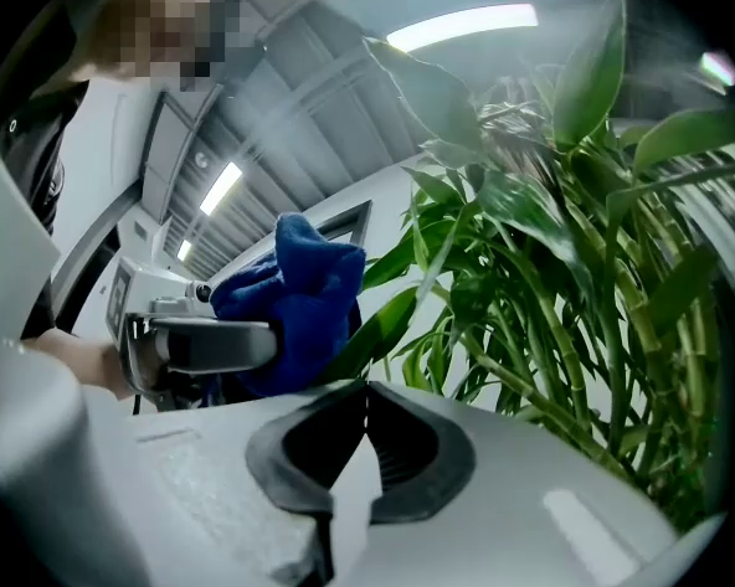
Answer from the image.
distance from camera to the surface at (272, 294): 9.8 cm
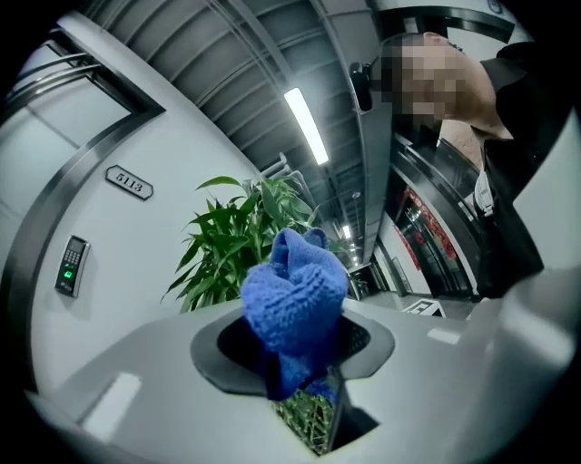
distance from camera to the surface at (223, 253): 42.6 cm
